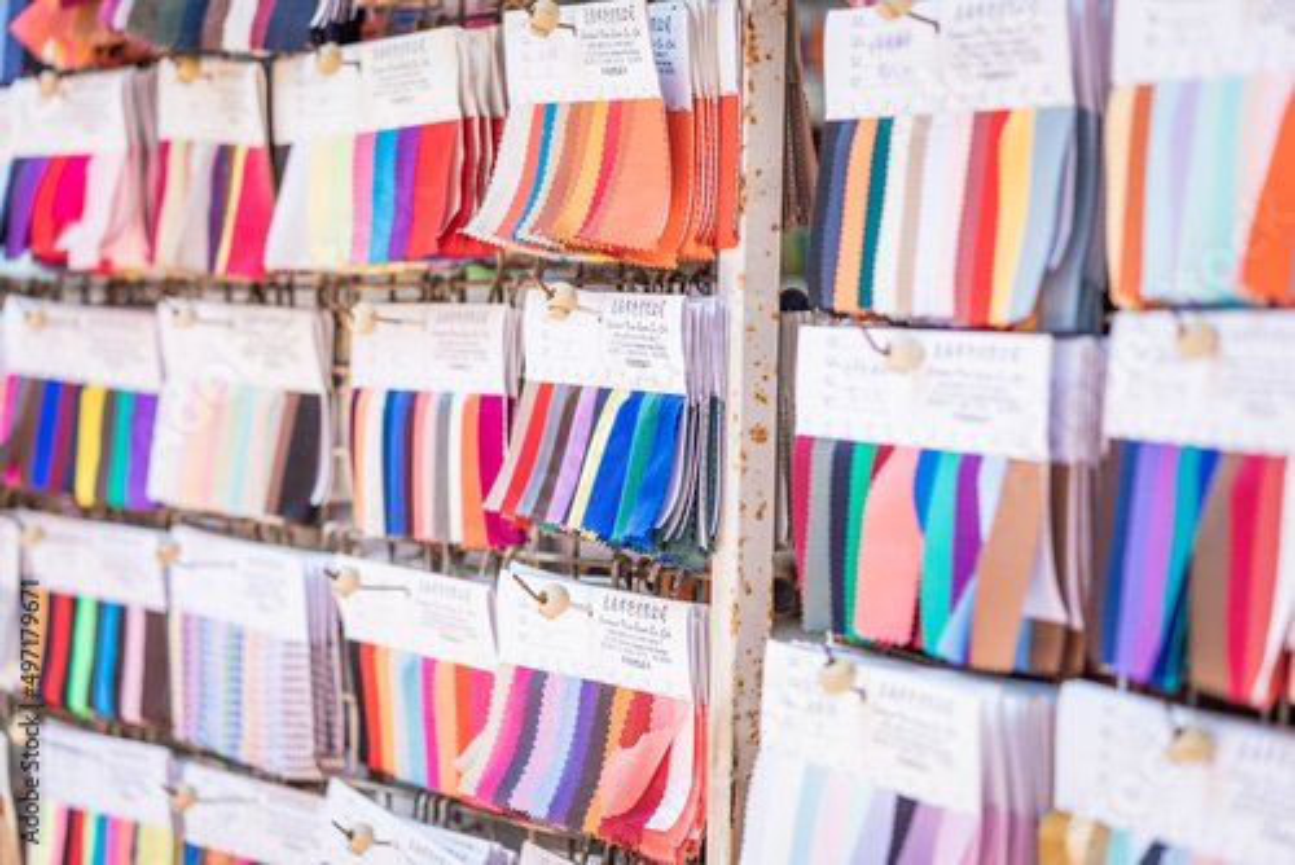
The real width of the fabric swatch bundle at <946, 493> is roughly 6.0 in.
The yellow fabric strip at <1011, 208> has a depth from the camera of 35.4 in.
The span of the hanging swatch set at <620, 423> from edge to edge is 4.4 in.
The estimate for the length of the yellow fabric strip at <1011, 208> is 4.0 in.
